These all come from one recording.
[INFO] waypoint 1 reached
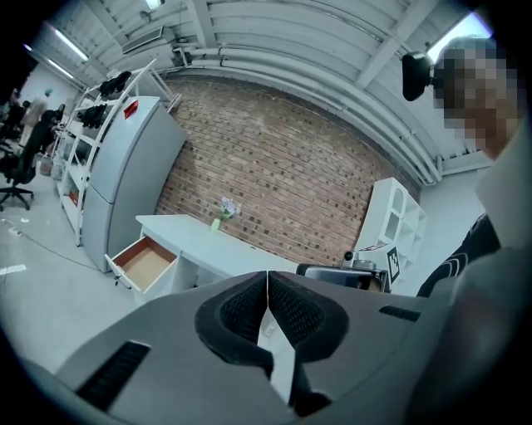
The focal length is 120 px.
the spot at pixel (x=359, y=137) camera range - 4 ft
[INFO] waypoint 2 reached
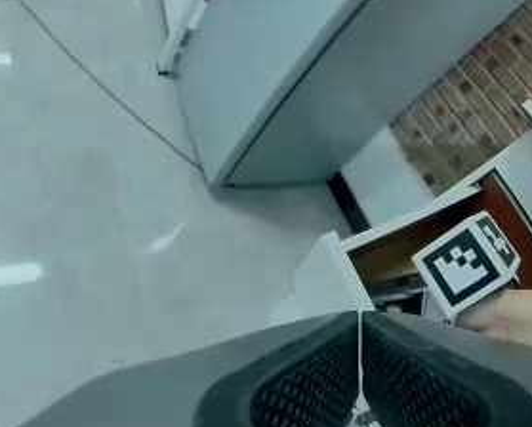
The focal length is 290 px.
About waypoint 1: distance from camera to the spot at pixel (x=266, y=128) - 4 ft
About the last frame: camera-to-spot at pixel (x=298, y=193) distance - 4 ft
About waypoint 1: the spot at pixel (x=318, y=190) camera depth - 4 ft
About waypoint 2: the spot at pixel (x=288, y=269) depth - 3 ft
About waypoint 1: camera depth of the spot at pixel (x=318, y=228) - 4 ft
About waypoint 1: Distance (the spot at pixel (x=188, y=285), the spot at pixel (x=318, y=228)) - 5 ft
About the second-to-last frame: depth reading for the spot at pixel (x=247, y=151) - 4 ft
